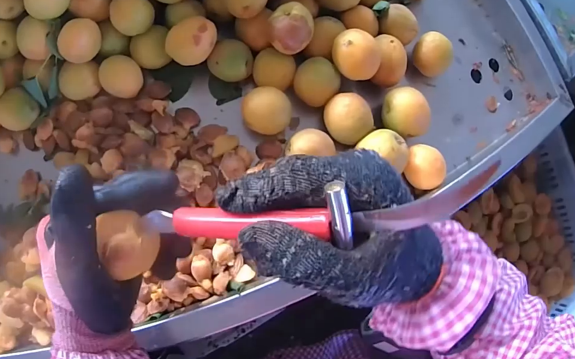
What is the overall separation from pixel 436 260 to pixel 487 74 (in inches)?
13.50

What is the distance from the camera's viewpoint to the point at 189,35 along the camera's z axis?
0.313 meters

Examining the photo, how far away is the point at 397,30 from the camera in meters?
0.370

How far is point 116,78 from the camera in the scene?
330mm

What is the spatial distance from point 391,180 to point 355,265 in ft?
0.132

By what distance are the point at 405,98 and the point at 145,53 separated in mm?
269

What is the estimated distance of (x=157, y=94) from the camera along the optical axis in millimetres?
358

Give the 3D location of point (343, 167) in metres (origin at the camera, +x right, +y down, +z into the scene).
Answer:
(0.026, -0.005, 0.170)

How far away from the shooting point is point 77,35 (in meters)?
0.289

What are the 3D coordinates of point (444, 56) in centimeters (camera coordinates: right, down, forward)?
(18.6, -12.8, 37.9)

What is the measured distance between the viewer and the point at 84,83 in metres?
0.328

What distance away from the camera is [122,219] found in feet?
0.710

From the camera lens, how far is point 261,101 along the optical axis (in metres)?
0.333

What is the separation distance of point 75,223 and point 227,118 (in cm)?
21.9

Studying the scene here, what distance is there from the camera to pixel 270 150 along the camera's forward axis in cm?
36.9

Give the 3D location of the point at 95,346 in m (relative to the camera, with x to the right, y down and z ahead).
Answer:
(-0.120, 0.120, 0.210)

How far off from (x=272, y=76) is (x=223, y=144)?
0.083 m
